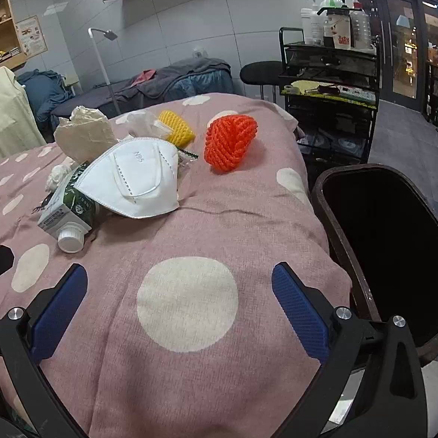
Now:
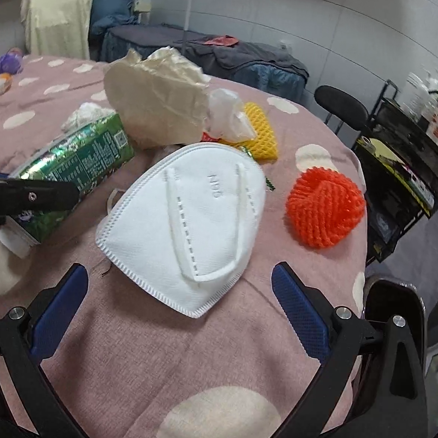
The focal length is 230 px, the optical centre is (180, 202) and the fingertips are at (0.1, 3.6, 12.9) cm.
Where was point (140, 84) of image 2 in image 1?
[71, 135]
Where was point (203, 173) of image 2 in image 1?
[131, 152]
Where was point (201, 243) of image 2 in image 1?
[134, 182]
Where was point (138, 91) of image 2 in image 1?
[73, 141]
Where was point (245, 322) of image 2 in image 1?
[184, 225]
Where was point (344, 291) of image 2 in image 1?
[269, 183]
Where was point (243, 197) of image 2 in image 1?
[158, 158]
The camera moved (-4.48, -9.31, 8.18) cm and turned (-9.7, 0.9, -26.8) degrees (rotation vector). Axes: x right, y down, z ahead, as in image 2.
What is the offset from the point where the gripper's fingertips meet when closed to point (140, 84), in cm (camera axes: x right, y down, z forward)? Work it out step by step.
In image 1: (71, 135)
Lens distortion: too large to triangulate
Depth by eye ≈ 17.1 cm
Right of the camera ≈ -3.4 cm
Down from the camera ≈ -9.8 cm
Offset = (right, down, depth) - fingertips = (-3.4, -9.8, 17.1) - (0.1, 3.6, 12.9) = (-3.5, -13.4, 4.2) cm
Between the fingers? no
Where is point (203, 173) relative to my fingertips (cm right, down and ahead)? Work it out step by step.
In image 1: (131, 152)
Lens distortion: small
Corrected for the turn = (131, 152) rotated by (9.7, -0.9, 26.8) degrees = (163, 91)
Parallax in y = 91 - 173 = -82 px
Pixels from centre = 91 - 202 = -111 px
Depth = (focal length * move down - pixels from centre * move ahead) / parallax = (230 * (-9.31) - (-111) * 8.18) / (-82) = (-2141.3 - (-907.98)) / (-82) = -1233.32 / (-82) = 15.0 cm
Right of the camera = (x - centre x) * depth / focal length = (203 - 180) * 15.0 / 230 = 1.5 cm
Down from the camera = (y - centre y) * depth / focal length = (173 - 202) * 15.0 / 230 = -1.9 cm
Offset = (right, down, depth) - fingertips = (1.5, -1.9, 15.0) - (0.1, 3.6, 12.9) = (1.4, -5.5, 2.1) cm
Between the fingers? no
